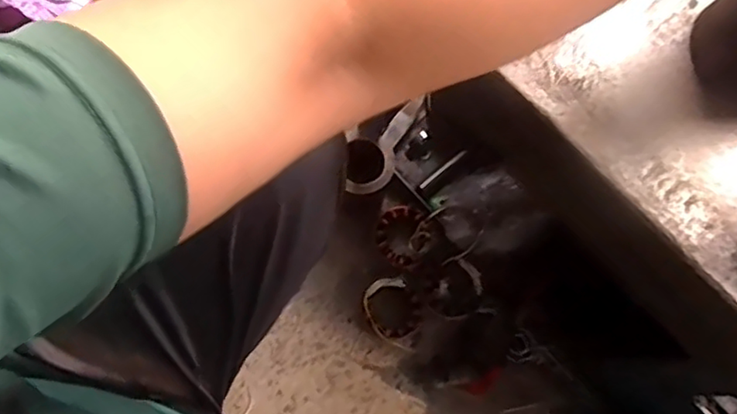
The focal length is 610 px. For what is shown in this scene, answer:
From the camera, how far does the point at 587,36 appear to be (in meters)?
0.524

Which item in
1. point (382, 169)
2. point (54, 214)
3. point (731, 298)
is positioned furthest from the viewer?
point (382, 169)

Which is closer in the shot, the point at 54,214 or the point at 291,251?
the point at 54,214

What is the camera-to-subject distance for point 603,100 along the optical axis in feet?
1.678

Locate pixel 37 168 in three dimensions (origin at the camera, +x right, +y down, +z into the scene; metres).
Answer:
(-0.099, -0.011, 0.174)

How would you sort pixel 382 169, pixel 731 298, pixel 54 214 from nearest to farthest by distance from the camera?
pixel 54 214
pixel 731 298
pixel 382 169

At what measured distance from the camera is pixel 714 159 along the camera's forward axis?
0.507m

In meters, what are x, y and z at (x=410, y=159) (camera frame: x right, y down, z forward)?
(0.061, -0.074, 0.944)

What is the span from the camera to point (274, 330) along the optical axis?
871mm

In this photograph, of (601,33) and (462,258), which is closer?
(601,33)

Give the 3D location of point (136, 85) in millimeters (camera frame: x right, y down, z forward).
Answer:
(-75, -39, 190)

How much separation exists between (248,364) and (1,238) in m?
0.718

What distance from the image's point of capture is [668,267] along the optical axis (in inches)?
31.36

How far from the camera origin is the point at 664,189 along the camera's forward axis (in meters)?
0.496

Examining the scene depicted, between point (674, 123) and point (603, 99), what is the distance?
0.183ft

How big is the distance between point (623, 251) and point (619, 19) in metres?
0.367

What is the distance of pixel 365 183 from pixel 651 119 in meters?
0.374

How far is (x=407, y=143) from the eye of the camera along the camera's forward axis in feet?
3.093

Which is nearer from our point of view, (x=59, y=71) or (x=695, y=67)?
(x=59, y=71)

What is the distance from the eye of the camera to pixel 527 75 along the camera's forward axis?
0.510 m

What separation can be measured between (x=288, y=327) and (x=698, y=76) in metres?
0.589

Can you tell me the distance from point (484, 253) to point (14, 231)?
0.730m

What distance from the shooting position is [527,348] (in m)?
0.885
